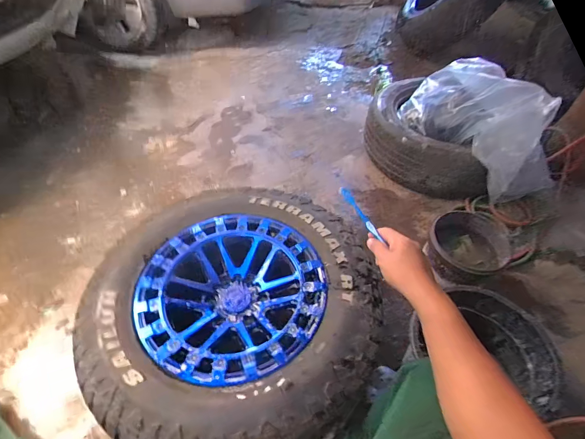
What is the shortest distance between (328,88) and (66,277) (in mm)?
1674

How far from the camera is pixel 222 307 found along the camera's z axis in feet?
2.95

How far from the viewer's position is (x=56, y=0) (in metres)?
1.73

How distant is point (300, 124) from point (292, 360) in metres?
1.39

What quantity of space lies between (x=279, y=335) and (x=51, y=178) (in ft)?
4.52

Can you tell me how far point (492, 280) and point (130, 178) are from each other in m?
1.46

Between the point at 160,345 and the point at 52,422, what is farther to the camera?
the point at 52,422

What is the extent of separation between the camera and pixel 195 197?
1051 mm

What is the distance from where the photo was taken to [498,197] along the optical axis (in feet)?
4.12

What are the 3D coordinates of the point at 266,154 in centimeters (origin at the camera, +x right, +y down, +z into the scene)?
(-12.8, -31.6, 164.9)

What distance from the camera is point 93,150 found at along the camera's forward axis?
166.7 centimetres

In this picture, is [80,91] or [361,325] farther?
[80,91]

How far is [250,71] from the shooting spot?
7.391 ft

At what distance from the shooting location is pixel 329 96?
78.82 inches

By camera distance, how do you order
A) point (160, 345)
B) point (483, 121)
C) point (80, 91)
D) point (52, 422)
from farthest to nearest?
1. point (80, 91)
2. point (483, 121)
3. point (52, 422)
4. point (160, 345)

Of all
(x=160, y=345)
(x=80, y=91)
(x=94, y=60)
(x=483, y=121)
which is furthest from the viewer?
(x=94, y=60)

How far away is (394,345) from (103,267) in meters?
0.85

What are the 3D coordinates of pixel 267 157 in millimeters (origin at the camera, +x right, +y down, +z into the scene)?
(-120, -298, 1628)

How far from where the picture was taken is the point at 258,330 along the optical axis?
2.785 feet

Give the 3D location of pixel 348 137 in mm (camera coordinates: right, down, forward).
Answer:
(281, -409, 1693)

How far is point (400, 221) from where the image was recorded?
1463mm

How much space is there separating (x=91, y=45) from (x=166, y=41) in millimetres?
507
